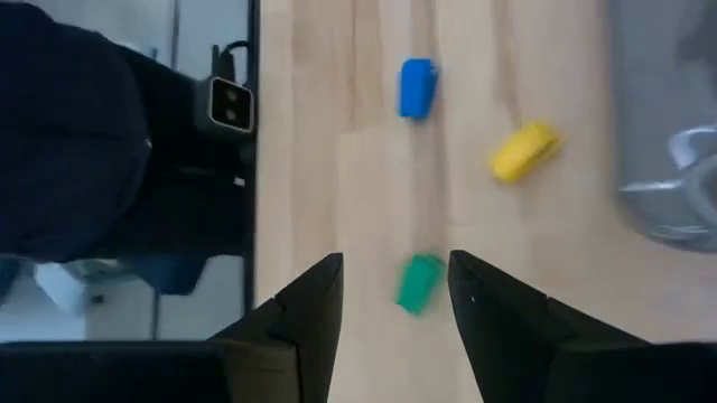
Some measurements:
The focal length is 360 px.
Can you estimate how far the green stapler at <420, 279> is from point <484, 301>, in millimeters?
The 3D distance between point <484, 301> and the green stapler at <420, 279> comes to 144 millimeters.
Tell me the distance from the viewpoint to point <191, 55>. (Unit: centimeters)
Looking through the camera, point <191, 55> is about 197.8 centimeters away.
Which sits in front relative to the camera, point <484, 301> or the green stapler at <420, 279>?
Out of point <484, 301> and the green stapler at <420, 279>, closest to the camera is point <484, 301>.
